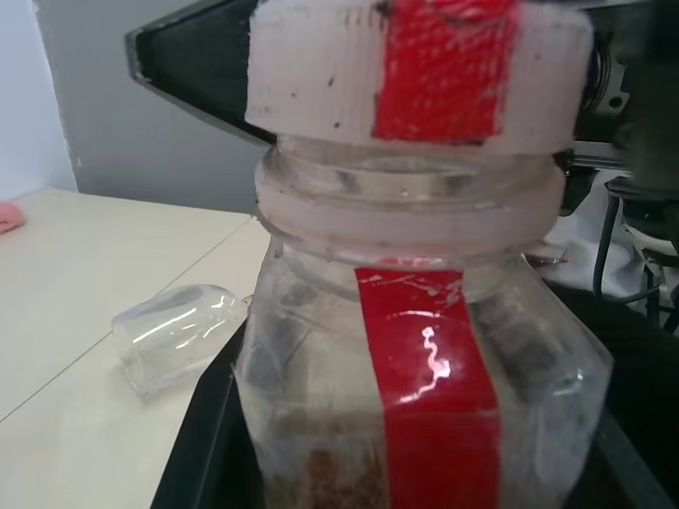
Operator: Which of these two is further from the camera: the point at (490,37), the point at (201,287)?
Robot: The point at (201,287)
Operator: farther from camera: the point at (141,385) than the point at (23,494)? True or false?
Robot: True
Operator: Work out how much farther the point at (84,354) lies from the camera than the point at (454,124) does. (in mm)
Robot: About 260 mm
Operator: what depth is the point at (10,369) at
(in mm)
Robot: About 309 mm
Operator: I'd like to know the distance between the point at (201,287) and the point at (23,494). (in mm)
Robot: About 157 mm
